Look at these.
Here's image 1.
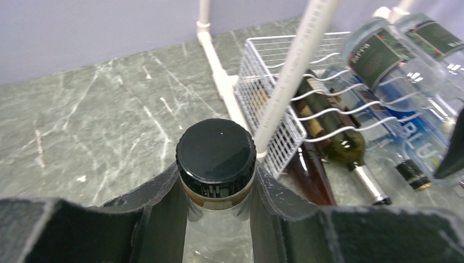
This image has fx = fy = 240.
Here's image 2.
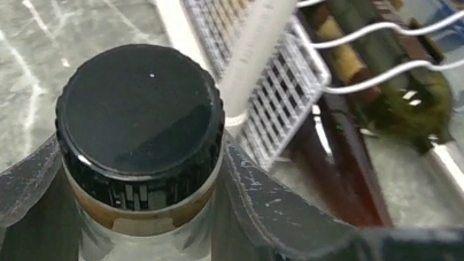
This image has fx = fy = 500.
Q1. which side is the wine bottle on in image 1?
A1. right

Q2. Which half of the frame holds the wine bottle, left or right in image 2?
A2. right

